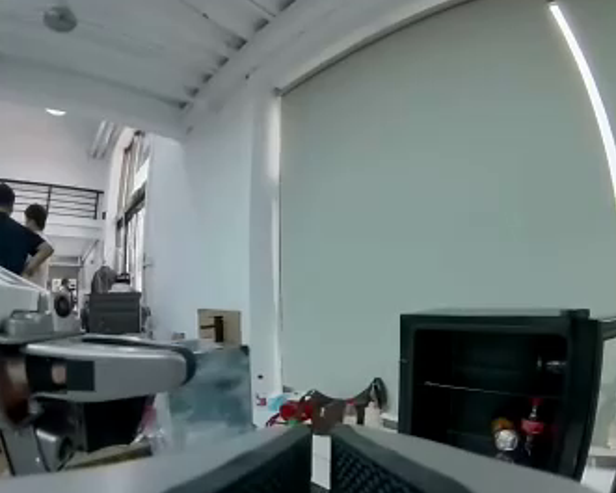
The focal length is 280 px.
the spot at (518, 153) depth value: 0.96 meters.
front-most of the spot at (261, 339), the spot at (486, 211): The spot at (486, 211).
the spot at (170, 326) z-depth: 2.51 meters.
